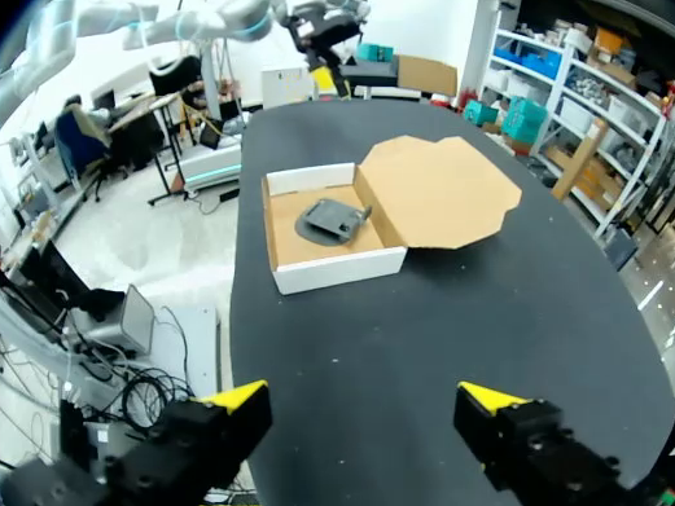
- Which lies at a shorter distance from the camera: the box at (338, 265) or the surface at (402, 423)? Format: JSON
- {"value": "surface at (402, 423)"}
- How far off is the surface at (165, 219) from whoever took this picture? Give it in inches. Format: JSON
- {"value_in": 64.0}
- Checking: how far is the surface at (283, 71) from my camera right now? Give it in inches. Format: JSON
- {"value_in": 91.9}
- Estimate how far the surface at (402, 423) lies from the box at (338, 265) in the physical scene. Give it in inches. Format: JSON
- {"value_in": 6.8}
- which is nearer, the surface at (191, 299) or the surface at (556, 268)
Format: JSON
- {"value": "surface at (556, 268)"}
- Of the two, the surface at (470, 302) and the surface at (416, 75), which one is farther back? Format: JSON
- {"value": "surface at (416, 75)"}
